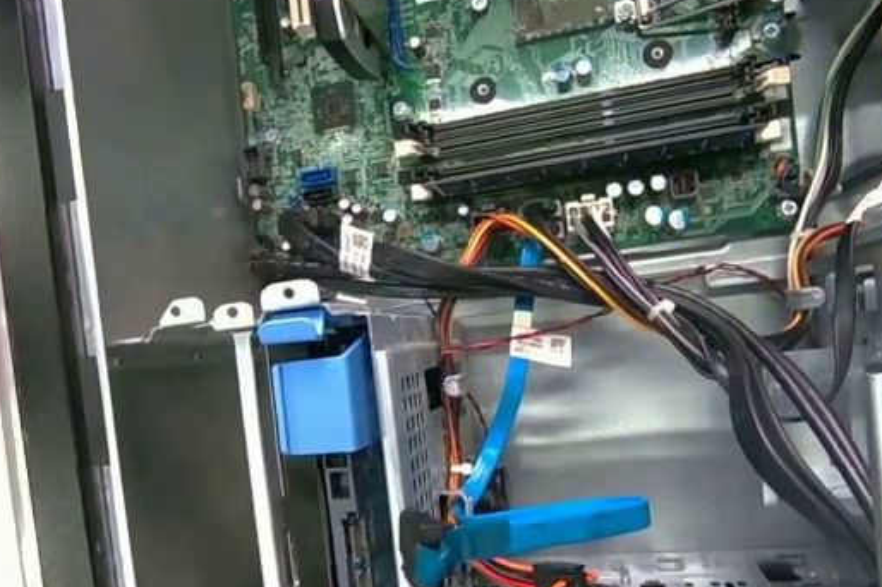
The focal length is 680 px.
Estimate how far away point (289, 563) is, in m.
0.202
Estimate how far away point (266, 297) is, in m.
0.191
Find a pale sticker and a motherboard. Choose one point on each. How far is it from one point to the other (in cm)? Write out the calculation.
Pale sticker: pixel (356, 242), depth ~ 25.5 cm
Motherboard: pixel (428, 88), depth ~ 31.8 cm
Gap in the image plane ~ 8.9 cm
Depth gap = 31.8 - 25.5 = 6.3 cm
Distance = sqrt(gap in the image plane**2 + depth gap**2) = sqrt(8.9**2 + 6.3**2) = 10.9 cm
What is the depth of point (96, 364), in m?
0.196
